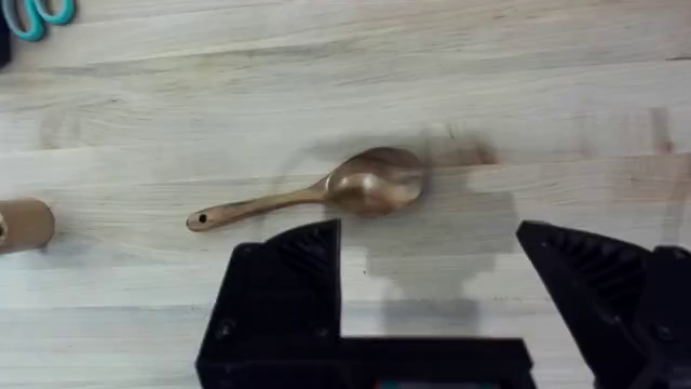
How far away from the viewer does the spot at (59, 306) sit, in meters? 0.465 meters
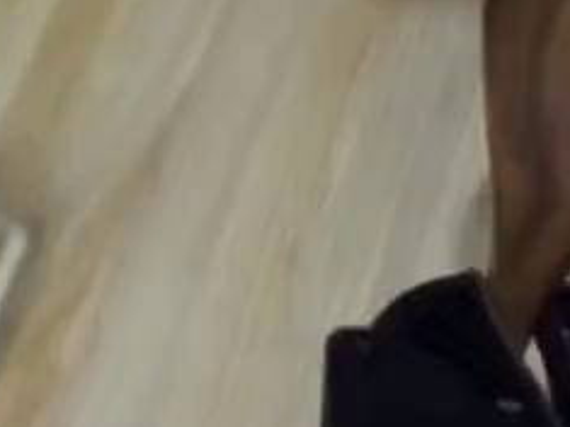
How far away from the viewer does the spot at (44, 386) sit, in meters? 0.410 meters
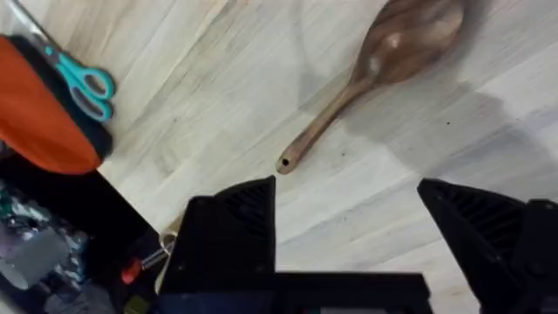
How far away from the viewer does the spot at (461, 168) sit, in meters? 0.336 meters
